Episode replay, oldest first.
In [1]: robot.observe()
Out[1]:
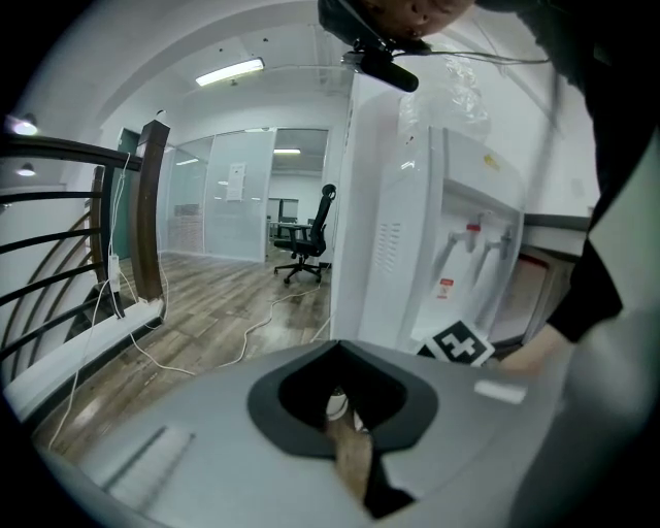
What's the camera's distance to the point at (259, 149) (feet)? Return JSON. {"answer_ft": 6.6}
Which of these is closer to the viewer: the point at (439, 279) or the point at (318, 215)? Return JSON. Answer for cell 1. {"answer": "point at (439, 279)"}
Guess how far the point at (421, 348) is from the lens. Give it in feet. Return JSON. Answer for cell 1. {"answer_ft": 0.5}
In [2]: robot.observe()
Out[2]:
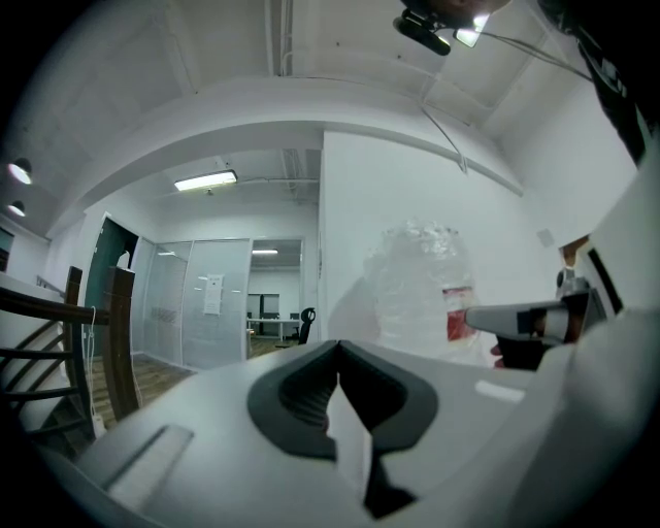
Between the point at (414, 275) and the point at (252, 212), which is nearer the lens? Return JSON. {"answer": "point at (414, 275)"}
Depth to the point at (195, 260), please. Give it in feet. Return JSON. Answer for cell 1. {"answer_ft": 6.6}
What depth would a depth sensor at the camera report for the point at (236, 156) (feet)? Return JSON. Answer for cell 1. {"answer_ft": 6.6}
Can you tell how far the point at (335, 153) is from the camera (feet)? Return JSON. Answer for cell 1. {"answer_ft": 6.8}
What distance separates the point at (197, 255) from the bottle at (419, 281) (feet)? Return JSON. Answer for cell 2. {"answer_ft": 10.5}
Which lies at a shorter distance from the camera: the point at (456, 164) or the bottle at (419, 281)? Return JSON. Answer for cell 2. {"answer": "bottle at (419, 281)"}
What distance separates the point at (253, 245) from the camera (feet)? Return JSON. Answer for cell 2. {"answer_ft": 8.0}
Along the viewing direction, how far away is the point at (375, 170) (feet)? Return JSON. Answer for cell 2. {"answer_ft": 2.3}
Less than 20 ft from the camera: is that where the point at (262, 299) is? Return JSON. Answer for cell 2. {"answer": true}
